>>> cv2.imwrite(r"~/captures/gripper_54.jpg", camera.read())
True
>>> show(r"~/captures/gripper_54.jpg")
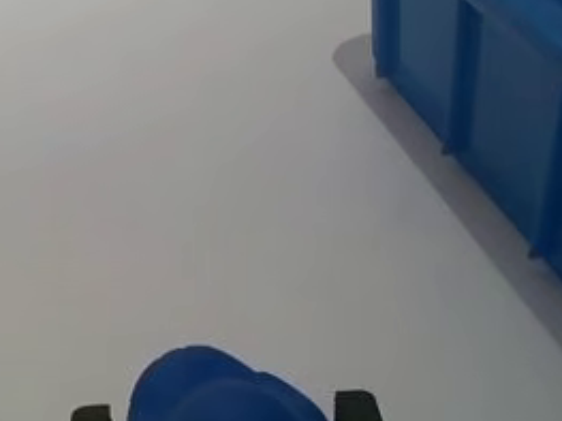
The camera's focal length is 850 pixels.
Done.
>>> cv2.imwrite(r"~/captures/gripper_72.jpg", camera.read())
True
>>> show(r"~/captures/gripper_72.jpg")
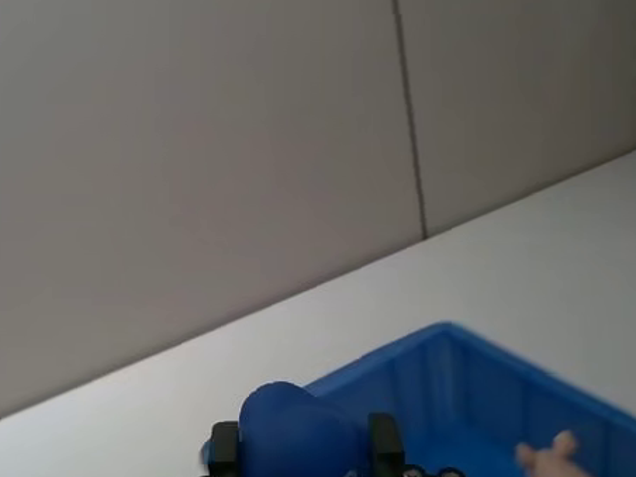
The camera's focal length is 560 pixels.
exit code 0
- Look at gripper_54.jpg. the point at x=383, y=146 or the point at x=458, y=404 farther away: The point at x=383, y=146
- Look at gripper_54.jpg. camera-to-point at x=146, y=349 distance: 21.1 cm
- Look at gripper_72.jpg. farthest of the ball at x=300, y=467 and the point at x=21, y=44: The point at x=21, y=44
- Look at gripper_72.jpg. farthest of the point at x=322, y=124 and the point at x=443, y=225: The point at x=443, y=225
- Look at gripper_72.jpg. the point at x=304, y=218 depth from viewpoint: 56.1 cm
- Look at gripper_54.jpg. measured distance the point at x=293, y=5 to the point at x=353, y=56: 4.1 cm
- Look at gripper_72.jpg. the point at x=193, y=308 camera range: 52.1 cm
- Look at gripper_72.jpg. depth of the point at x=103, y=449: 38.9 cm
